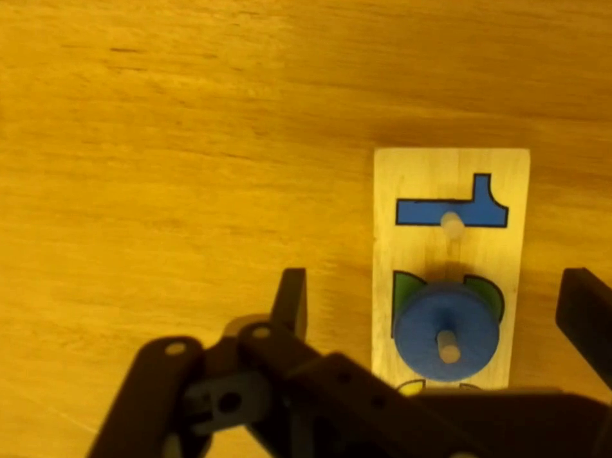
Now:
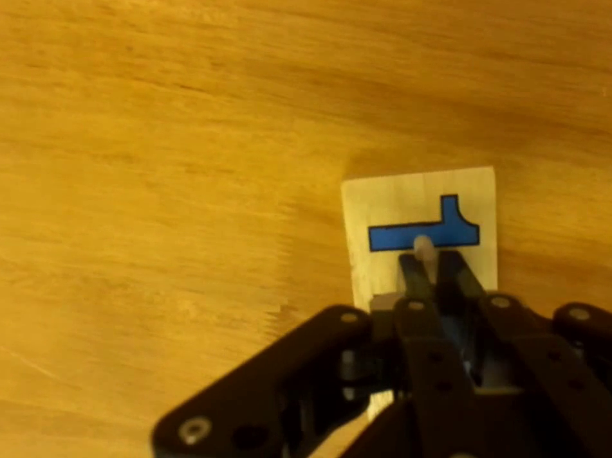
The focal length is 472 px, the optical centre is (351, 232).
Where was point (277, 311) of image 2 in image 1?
hidden
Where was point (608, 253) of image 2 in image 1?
out of view
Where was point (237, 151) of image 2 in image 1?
[281, 212]
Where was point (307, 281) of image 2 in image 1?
[350, 333]
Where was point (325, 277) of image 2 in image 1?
[367, 328]
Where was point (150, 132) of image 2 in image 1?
[198, 198]
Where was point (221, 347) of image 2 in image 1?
hidden
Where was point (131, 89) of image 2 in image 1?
[180, 160]
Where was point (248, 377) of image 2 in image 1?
on the gripper
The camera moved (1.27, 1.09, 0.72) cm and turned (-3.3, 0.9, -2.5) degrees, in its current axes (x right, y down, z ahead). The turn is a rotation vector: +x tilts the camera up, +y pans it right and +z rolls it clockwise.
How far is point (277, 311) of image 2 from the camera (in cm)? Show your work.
Match in image 1: hidden, so can't triangulate
Depth ≈ 19.8 cm
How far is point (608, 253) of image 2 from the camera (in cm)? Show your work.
Match in image 1: out of view, so can't triangulate
Depth ≈ 17.9 cm
